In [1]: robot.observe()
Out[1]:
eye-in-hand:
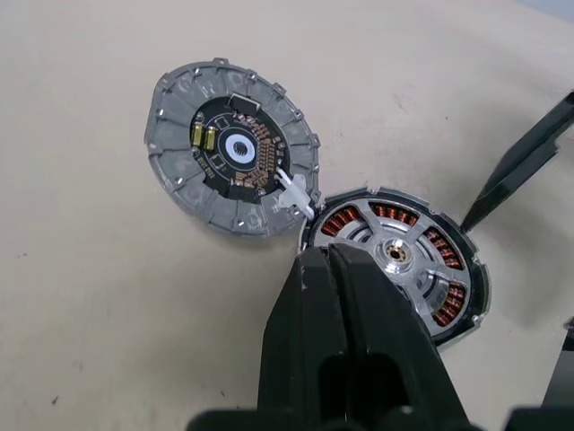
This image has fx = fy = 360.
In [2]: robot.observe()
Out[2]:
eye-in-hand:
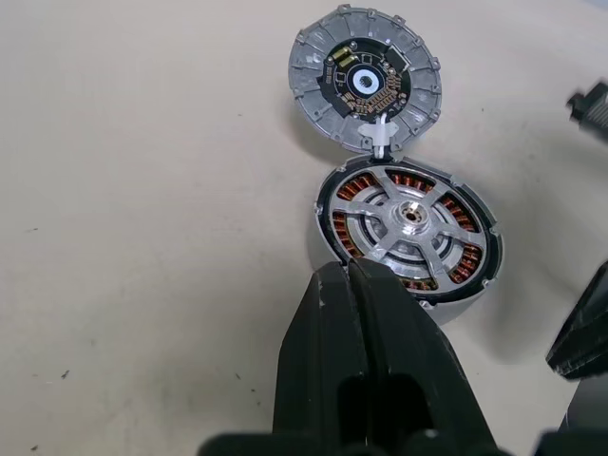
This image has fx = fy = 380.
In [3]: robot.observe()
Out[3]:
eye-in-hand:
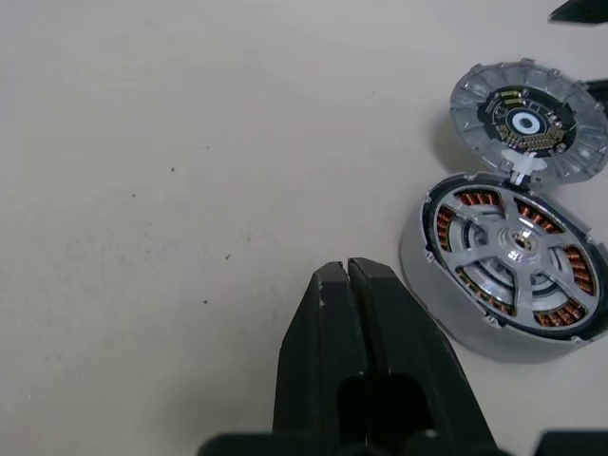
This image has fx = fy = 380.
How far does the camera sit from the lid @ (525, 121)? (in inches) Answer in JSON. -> {"estimate_in": 7.9}
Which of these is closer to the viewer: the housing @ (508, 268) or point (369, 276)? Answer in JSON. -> {"estimate": "point (369, 276)"}
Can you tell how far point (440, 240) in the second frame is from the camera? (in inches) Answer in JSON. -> {"estimate_in": 6.3}
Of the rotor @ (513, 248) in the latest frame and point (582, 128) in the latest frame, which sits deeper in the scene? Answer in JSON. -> {"estimate": "point (582, 128) in the latest frame"}
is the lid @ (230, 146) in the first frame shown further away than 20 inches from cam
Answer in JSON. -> {"estimate": false}
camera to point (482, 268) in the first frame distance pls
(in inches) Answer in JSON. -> {"estimate_in": 6.0}
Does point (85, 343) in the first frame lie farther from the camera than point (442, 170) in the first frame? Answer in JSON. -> {"estimate": false}
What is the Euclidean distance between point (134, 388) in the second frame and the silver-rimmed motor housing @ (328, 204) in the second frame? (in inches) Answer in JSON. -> {"estimate_in": 4.1}
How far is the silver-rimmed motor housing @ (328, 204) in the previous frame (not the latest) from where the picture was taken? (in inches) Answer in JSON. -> {"estimate_in": 6.5}
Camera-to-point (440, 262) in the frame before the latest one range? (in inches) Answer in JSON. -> {"estimate_in": 6.0}
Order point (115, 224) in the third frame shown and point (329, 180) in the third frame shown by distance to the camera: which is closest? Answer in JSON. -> {"estimate": "point (115, 224) in the third frame shown"}
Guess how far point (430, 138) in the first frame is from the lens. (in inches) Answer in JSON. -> {"estimate_in": 10.6}
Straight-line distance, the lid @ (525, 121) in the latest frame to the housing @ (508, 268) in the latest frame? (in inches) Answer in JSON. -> {"estimate_in": 3.6}
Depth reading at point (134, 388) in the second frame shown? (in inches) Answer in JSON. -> {"estimate_in": 5.4}
